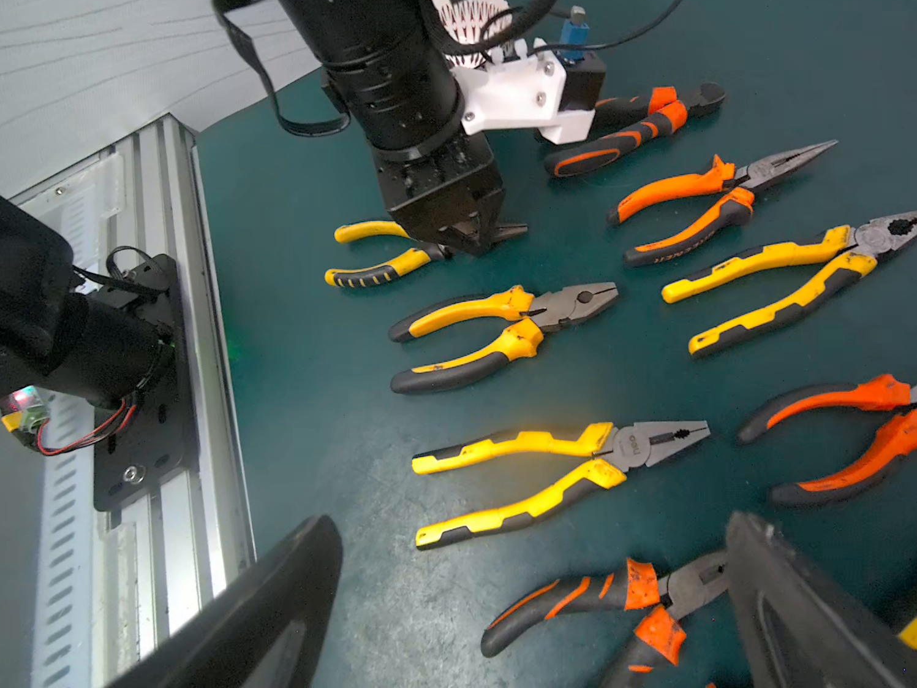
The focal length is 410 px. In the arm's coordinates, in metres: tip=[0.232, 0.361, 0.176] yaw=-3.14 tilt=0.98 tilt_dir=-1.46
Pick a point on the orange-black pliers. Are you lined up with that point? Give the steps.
Orange-black pliers: pixel (744, 180)
Where the gripper would land if lowered straight down: (573, 556)
Offset right in the image ≈ 0.137 m
Offset up in the image ≈ 0.226 m
Image right, in the arm's axes = (cos(yaw), sin(yaw)) = (cos(-3.14), sin(-3.14)) = (-1.000, -0.002)
Image up, in the arm's axes = (-sin(yaw), cos(yaw)) = (0.002, -1.000)
Move = offset right × image right + offset up × image up = 0.137 × (-1.000, -0.002) + 0.226 × (0.002, -1.000) = (-0.137, -0.226) m
New position = tip + move = (0.232, 0.361) + (-0.137, -0.226) = (0.095, 0.135) m
Length of the move = √((-0.137)² + (-0.226)²) = 0.264 m
Lined up (within 0.02 m)? 0.264 ≥ 0.02, so no
